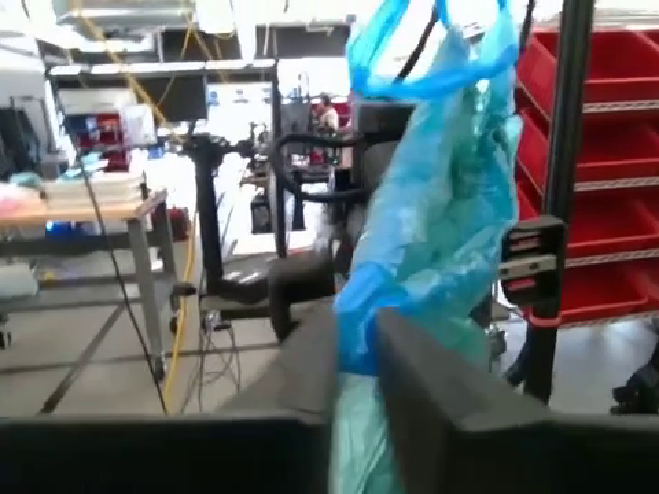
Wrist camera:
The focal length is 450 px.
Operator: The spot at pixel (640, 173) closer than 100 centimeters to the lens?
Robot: No.
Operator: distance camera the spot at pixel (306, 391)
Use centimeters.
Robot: 6.4 centimeters.
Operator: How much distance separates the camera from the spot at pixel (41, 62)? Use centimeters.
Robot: 430.7 centimeters.
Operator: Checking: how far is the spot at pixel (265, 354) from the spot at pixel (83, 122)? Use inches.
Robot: 137.6 inches.
